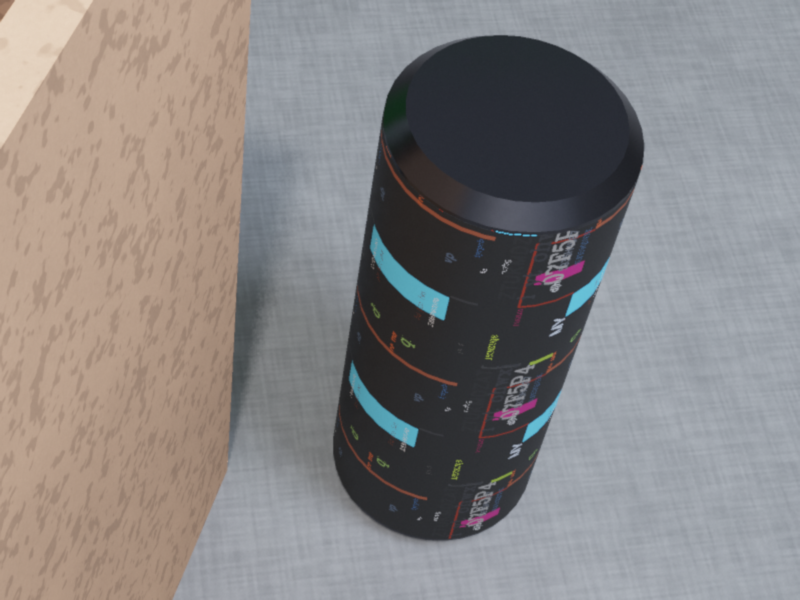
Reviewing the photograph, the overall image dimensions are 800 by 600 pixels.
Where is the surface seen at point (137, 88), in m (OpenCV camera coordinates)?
(-0.038, -0.030, 0.222)

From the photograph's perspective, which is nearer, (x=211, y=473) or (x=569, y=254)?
(x=569, y=254)

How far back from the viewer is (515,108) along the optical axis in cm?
30.9

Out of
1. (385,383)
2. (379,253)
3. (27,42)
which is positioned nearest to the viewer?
(27,42)

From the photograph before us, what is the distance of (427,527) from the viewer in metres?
0.391

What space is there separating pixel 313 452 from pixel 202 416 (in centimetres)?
6.9

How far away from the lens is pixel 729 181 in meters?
0.488

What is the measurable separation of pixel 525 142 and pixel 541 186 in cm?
1.1

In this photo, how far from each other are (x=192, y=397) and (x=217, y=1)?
0.106 meters

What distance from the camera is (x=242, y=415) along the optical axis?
0.417 metres

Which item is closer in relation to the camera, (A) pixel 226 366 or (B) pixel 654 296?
(A) pixel 226 366

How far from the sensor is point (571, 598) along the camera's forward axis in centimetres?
39.6

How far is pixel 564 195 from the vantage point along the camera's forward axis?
0.975 feet

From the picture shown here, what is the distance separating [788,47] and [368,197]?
6.43 inches

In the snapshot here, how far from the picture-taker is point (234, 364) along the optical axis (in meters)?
0.426

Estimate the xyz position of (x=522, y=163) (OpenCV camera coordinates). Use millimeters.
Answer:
(24, -26, 301)

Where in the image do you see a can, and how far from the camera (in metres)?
(477, 276), 0.308 metres

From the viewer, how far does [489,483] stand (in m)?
0.377
